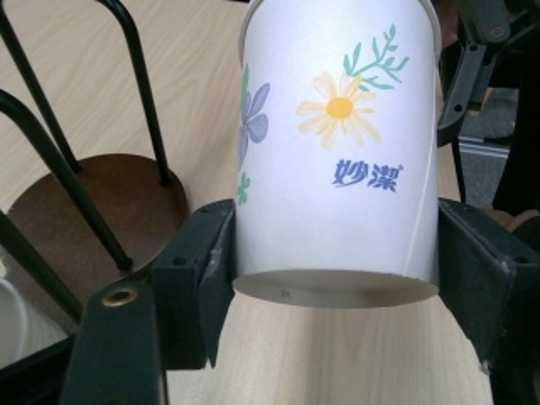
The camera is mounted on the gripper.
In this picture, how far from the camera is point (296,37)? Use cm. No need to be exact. 8 cm
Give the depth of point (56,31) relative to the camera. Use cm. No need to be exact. 41 cm
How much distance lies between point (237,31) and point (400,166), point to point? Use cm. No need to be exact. 40 cm
